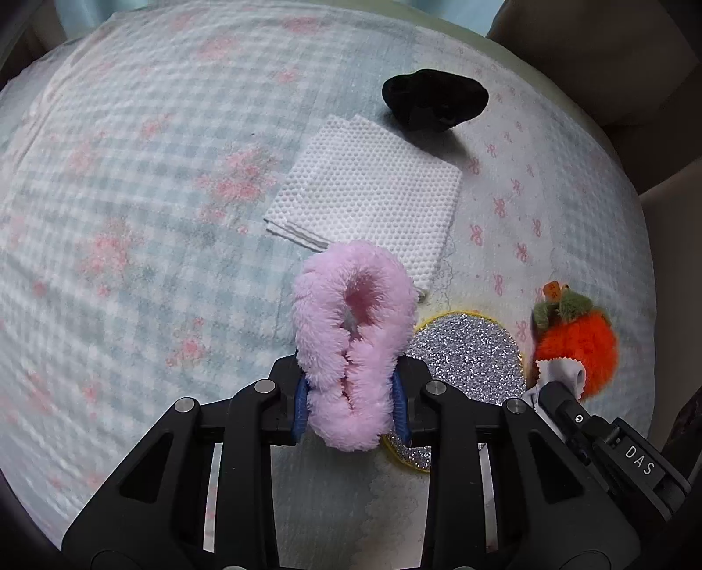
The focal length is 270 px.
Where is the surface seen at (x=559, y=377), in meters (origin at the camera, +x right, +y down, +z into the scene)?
(0.126, 0.066, 0.118)

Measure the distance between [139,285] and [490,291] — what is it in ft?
0.758

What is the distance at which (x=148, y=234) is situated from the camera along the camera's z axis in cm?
13.4

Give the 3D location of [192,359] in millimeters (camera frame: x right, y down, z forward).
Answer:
(-90, 52, 128)

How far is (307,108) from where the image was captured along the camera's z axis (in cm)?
17.4

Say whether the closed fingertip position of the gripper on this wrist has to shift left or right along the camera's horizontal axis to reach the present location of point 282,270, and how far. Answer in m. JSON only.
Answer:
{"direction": "left", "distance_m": 0.038}

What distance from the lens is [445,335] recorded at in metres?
0.146

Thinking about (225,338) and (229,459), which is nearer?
(229,459)

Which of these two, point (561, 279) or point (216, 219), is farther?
point (561, 279)

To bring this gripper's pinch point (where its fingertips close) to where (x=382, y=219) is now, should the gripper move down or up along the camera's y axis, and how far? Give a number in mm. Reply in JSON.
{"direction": "up", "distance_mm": 64}

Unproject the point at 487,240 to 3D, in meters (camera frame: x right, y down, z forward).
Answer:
(0.099, -0.021, 0.180)

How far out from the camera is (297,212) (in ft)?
0.509

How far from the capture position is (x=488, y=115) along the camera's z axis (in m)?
0.213

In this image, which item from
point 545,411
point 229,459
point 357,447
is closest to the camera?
point 229,459

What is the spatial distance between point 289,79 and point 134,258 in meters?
0.178

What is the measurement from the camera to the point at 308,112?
0.568ft

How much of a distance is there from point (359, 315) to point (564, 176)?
0.302 meters

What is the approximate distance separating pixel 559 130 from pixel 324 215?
34.2 cm

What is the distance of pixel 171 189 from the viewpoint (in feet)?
0.468

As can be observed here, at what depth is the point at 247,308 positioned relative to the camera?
0.462 feet

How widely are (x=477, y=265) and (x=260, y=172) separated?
0.157 meters

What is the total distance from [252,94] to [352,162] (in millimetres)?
101

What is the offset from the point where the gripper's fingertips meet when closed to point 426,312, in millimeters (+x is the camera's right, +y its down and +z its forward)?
(46, -8, 29)

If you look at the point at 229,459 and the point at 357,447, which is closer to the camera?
the point at 229,459

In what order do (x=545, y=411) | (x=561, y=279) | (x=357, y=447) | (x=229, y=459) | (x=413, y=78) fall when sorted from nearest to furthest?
(x=229, y=459) < (x=357, y=447) < (x=545, y=411) < (x=413, y=78) < (x=561, y=279)

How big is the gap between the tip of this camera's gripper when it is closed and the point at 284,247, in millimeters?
64

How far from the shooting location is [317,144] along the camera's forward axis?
16.7 centimetres
